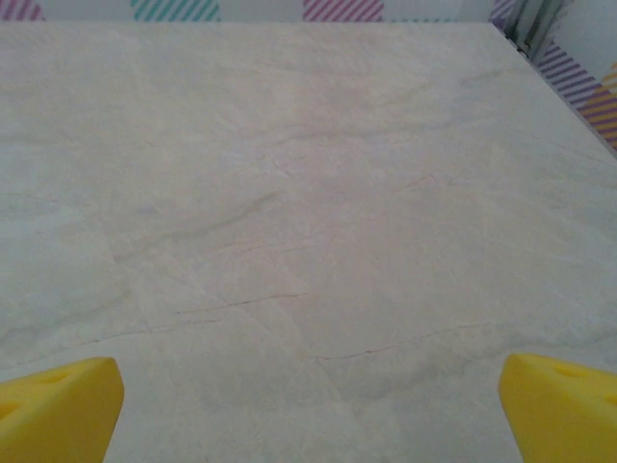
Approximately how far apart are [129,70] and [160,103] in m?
0.059

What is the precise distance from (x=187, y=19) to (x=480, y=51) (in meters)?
0.298

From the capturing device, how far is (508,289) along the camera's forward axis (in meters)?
0.193

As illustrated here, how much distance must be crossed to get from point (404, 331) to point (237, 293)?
81 millimetres

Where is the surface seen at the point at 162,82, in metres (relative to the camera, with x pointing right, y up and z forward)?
(-0.114, 0.121, 0.304)

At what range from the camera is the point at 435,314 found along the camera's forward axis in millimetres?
182

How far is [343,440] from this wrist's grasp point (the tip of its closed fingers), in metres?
0.072

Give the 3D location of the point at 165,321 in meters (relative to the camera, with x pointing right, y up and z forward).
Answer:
(-0.064, -0.041, 0.174)

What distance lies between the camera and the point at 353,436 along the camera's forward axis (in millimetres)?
147

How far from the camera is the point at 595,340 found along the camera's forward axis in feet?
0.580

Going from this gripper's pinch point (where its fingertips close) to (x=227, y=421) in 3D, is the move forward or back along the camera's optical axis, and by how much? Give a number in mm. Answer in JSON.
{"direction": "forward", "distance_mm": 56}

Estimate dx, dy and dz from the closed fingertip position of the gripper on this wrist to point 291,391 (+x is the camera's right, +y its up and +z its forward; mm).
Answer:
(-7, -31, 65)

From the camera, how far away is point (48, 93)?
288mm

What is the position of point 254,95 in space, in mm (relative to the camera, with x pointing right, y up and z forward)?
(-39, 108, 297)

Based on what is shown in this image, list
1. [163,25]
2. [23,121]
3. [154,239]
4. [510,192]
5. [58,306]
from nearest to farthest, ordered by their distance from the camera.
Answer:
1. [58,306]
2. [154,239]
3. [510,192]
4. [23,121]
5. [163,25]

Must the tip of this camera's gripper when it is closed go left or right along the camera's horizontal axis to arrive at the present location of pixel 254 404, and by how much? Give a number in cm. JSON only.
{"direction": "left", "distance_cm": 2.1}

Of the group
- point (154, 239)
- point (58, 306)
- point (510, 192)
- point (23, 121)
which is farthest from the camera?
point (23, 121)

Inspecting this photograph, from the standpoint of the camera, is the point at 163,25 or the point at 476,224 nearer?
the point at 476,224

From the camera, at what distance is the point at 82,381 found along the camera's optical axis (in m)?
0.079

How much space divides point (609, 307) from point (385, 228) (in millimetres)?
118

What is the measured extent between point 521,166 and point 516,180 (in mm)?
17

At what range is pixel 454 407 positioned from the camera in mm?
156

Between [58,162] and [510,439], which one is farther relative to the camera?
[58,162]

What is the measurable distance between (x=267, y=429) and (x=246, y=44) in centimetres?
32.5

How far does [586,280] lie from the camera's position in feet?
0.651

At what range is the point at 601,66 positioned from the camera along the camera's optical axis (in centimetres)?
36.0
